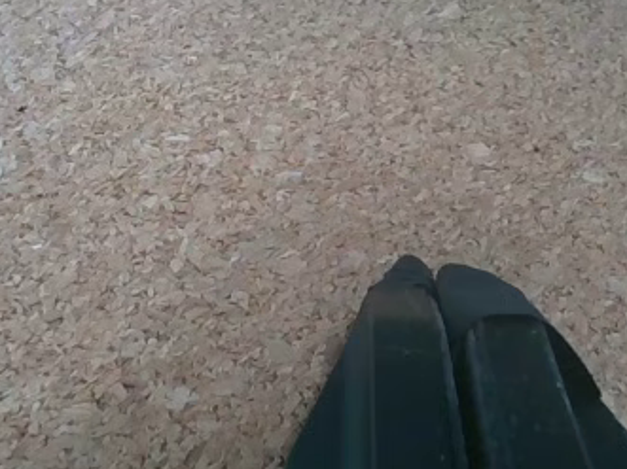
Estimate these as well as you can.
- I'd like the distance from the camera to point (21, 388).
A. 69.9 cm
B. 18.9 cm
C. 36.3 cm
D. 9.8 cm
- D
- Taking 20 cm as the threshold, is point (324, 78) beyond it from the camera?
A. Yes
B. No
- B
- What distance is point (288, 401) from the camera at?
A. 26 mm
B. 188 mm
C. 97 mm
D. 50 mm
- C
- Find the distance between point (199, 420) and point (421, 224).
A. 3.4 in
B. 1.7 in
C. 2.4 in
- B
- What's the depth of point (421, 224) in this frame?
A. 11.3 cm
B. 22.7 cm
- A
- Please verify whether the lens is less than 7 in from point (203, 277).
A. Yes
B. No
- A
